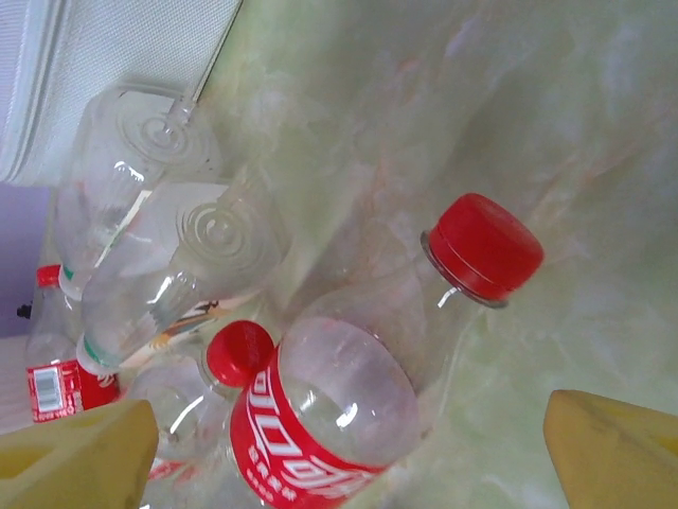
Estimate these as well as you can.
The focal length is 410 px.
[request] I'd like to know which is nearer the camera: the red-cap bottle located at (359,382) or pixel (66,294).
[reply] the red-cap bottle located at (359,382)
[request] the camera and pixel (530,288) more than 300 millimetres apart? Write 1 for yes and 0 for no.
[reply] 0
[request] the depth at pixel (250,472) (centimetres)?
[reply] ~15.1 centimetres
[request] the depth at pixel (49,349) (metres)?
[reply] ~0.331 metres
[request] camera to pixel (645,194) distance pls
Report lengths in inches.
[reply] ~4.8 inches
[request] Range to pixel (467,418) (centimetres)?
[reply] ~16.2 centimetres
